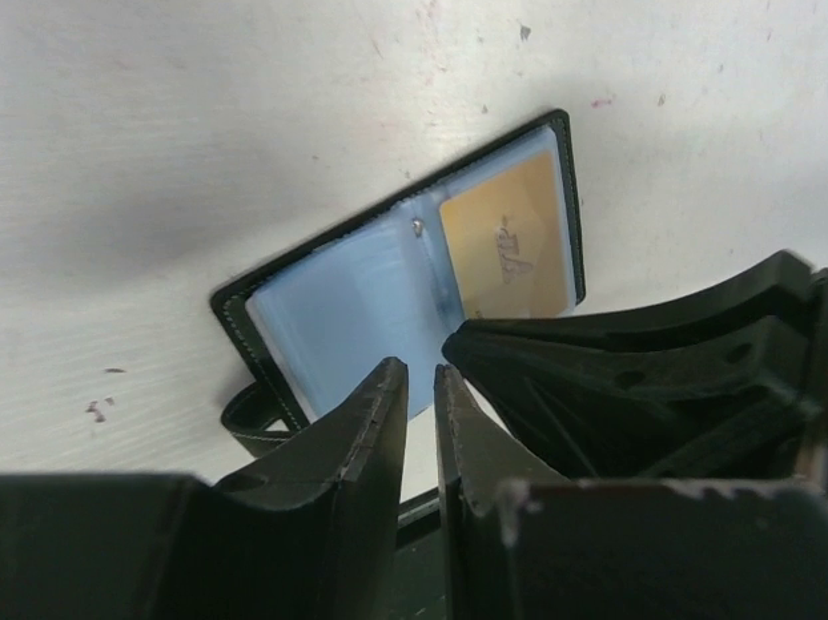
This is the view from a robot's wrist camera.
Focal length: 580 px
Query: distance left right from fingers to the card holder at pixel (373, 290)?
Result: Looks like 2.0 centimeters left.
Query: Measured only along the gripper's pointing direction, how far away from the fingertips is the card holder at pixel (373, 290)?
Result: The card holder at pixel (373, 290): 6.1 centimeters.
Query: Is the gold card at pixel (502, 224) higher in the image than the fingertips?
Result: Yes.
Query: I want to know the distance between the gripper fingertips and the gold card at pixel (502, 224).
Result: It's 10.4 centimeters.
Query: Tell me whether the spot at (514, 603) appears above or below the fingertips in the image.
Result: The spot at (514, 603) appears below the fingertips in the image.
